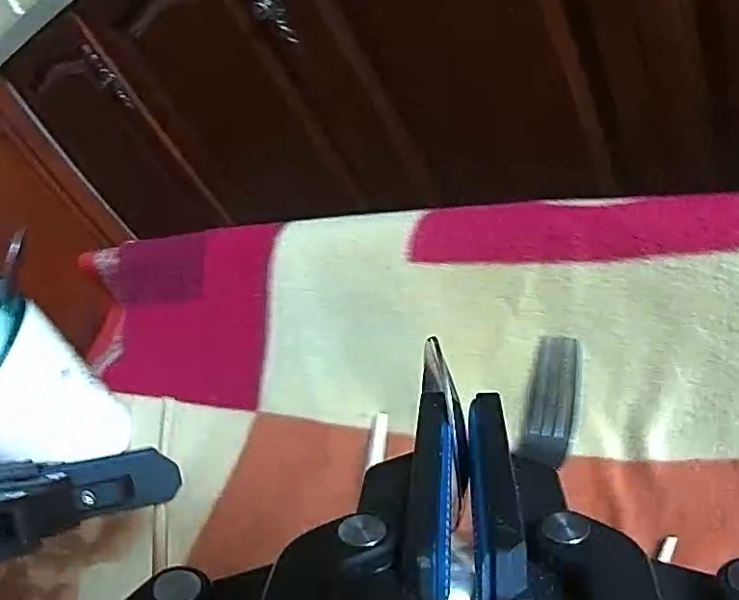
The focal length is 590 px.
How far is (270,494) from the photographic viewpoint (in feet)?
0.979

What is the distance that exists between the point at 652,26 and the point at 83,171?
1.207m

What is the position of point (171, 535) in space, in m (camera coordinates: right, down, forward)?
(-0.117, 0.136, 0.313)

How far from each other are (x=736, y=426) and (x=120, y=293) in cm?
45.2

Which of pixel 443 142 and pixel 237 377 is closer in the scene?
pixel 237 377

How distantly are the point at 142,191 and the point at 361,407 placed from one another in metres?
1.063

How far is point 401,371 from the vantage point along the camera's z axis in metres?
0.287

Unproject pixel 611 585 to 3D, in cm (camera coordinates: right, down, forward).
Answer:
(3.0, 3.7, 6.5)

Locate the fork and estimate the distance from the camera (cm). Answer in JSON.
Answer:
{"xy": [551, 397], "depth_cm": 23.9}

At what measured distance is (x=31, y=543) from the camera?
0.156 metres

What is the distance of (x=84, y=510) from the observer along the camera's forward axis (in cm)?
18.8

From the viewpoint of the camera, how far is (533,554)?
7.8cm

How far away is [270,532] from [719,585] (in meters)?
0.253

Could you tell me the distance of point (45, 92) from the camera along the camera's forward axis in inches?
41.04

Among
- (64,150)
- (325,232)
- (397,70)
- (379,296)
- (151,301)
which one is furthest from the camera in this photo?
(64,150)

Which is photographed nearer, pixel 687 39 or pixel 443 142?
pixel 687 39

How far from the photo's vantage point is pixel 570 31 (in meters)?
0.557

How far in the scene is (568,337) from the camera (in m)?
0.240
